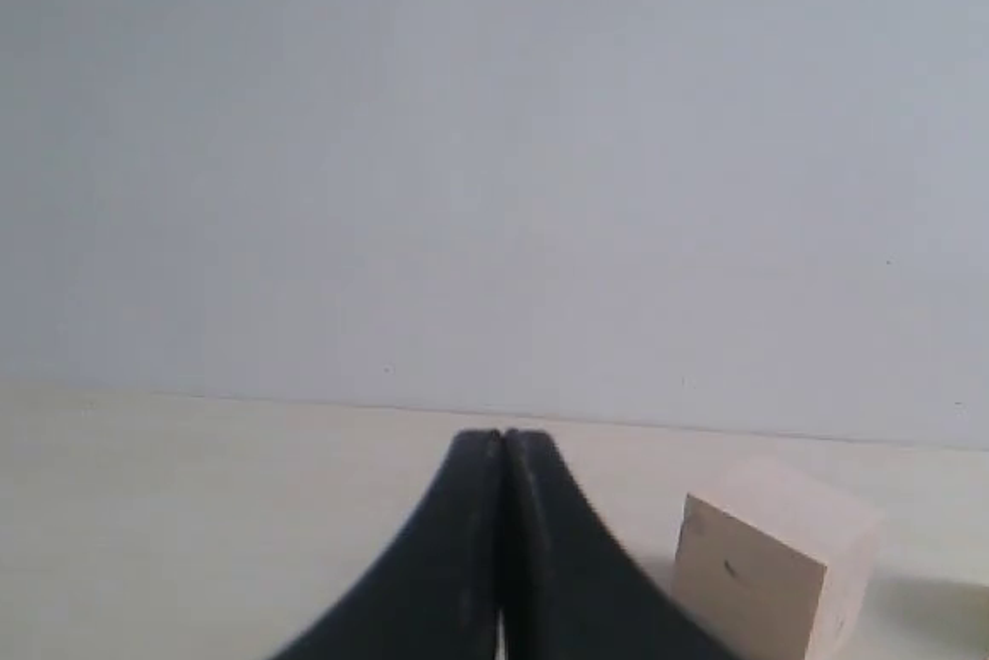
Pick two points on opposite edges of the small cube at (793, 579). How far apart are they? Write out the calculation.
True size ≈ 10.9 cm
Opposite edges: (680, 529), (859, 609)
Size in the image = √((859 - 680)² + (609 - 529)²) = 196 px
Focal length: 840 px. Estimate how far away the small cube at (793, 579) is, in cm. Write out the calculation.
Distance from the camera = focal length × true size / size in the image = 840 × 10.9 / 196 = 46.7 cm
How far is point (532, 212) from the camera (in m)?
0.660
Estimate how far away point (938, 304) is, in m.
0.699
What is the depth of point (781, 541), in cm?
42.8
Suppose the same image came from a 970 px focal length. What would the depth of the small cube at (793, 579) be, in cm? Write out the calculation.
Distance from the camera = focal length × true size / size in the image = 970 × 10.9 / 196 = 53.9 cm
